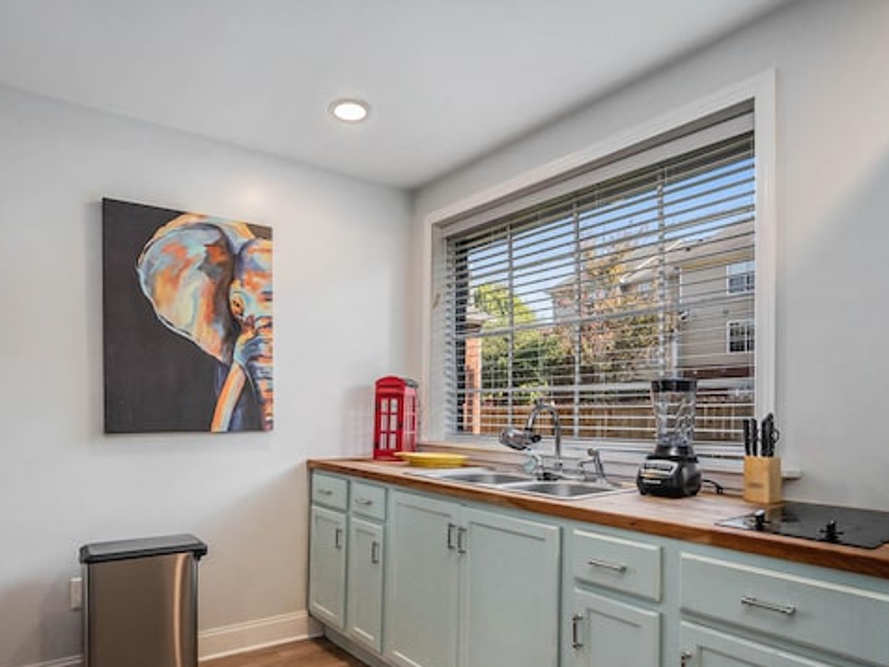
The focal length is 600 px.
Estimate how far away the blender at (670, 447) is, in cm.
197.8
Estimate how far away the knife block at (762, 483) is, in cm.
178.7
